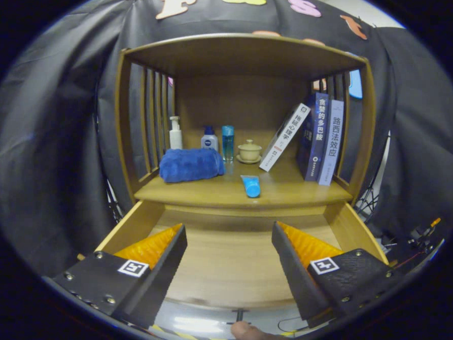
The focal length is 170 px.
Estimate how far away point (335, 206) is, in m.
0.374
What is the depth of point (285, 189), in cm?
38.7
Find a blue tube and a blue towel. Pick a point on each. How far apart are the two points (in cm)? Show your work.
Blue tube: pixel (250, 180), depth ≈ 37.9 cm
Blue towel: pixel (187, 165), depth ≈ 41.4 cm
Gap in the image plane ≈ 16.1 cm
Depth gap = 41.4 - 37.9 = 3.5 cm
Total distance = √(gap in the image plane² + depth gap²) = √(16.1² + 3.5²) = 16.5 cm
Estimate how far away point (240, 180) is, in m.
0.443
